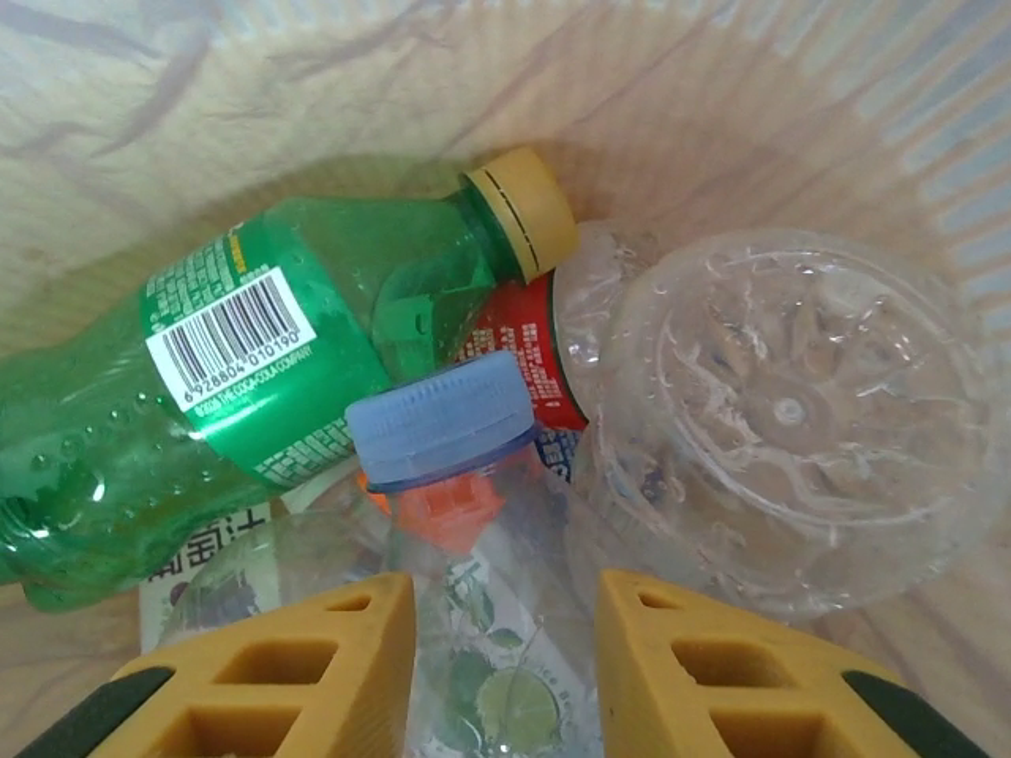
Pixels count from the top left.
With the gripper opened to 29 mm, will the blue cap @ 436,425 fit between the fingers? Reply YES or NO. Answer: YES
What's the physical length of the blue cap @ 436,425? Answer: 29 mm
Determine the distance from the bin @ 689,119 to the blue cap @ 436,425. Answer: 81 mm
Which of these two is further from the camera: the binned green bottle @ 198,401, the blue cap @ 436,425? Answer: the binned green bottle
